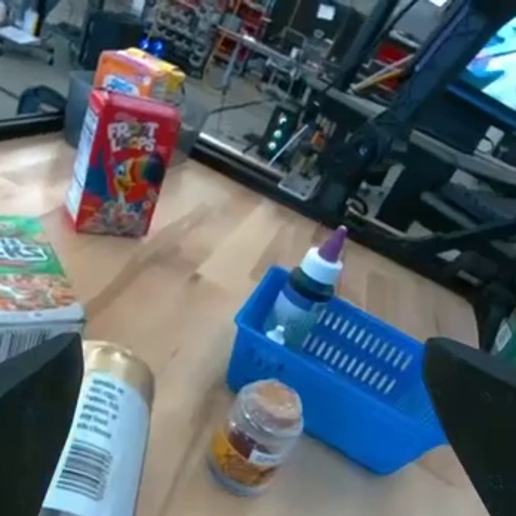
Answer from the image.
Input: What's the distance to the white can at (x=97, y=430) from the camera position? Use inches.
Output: 8.8 in.
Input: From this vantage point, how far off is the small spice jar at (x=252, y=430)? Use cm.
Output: 29.0 cm.
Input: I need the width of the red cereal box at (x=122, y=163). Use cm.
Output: 9.0 cm.
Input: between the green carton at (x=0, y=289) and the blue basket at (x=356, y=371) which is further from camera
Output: The blue basket.
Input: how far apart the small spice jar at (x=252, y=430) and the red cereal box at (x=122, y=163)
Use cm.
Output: 30.3 cm.
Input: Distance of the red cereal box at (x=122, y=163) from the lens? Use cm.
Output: 48.2 cm.
